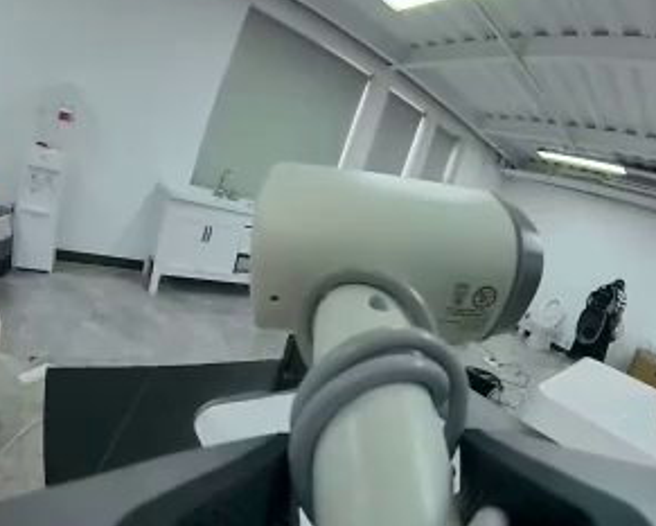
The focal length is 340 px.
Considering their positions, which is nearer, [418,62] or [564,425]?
[564,425]

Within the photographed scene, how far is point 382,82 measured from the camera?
3525mm

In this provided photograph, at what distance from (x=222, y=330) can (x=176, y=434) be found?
1.972 m

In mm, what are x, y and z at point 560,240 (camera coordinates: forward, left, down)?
(4302, -3391, -356)

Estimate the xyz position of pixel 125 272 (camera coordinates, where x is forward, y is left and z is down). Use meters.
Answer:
(2.613, 1.649, 0.065)

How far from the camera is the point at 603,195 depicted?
372.9 centimetres

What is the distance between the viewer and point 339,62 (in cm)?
322.4

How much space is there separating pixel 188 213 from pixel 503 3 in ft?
8.982

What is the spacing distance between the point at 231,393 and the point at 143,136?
2636 mm

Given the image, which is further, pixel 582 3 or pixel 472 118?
pixel 472 118

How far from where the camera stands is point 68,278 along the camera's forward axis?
7.066 feet

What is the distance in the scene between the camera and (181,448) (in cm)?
36.0

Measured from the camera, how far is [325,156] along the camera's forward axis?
3533mm

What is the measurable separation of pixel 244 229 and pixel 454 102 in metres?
3.002

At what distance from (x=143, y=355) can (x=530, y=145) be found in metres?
5.147

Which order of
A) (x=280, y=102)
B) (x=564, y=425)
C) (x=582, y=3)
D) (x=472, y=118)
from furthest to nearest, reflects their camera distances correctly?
1. (x=472, y=118)
2. (x=280, y=102)
3. (x=582, y=3)
4. (x=564, y=425)

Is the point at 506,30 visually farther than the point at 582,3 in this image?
Yes

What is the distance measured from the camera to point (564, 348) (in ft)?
13.471

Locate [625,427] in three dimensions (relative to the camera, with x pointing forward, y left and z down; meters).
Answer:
(1.138, -1.378, 0.783)

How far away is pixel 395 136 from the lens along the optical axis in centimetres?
393.4

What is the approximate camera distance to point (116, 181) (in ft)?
8.061

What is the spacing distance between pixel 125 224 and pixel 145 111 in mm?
892

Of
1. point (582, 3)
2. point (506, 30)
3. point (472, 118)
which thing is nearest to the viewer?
point (582, 3)
